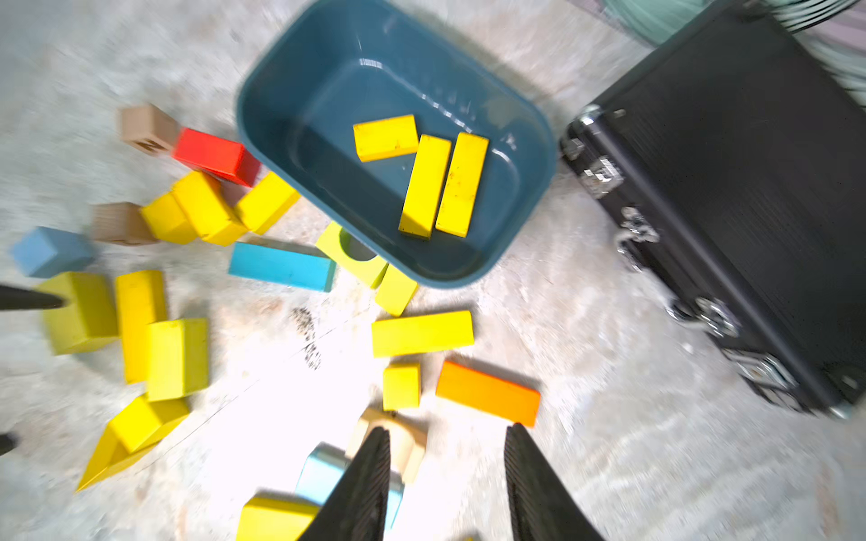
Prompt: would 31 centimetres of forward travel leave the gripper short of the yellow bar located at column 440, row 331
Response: nope

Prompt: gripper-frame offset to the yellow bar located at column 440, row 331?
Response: Using the gripper's own axes, the move from the fingertips to the yellow bar located at column 440, row 331 is 0.1 centimetres right, 8.1 centimetres down and 15.7 centimetres forward.

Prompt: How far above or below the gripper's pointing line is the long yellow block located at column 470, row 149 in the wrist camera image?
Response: In the eye-in-hand camera, the up/down gap between the gripper's aim and the long yellow block located at column 470, row 149 is 5.3 centimetres up.

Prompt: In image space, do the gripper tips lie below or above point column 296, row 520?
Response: In the image, the gripper tips are above point column 296, row 520.

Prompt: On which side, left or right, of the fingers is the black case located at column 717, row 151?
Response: To line up with the black case, the gripper must shift right.

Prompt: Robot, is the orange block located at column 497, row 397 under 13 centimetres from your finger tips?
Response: nope

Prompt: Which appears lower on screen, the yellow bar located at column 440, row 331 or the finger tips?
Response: The finger tips are lower in the photo.

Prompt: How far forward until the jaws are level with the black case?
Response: The approach-axis offset between the TCP and the black case is 21.1 centimetres.

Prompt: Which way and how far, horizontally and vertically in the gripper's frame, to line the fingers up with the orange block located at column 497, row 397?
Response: Aligning the claw with the orange block located at column 497, row 397 in the end effector's frame takes 5.2 centimetres right and 12.7 centimetres down.

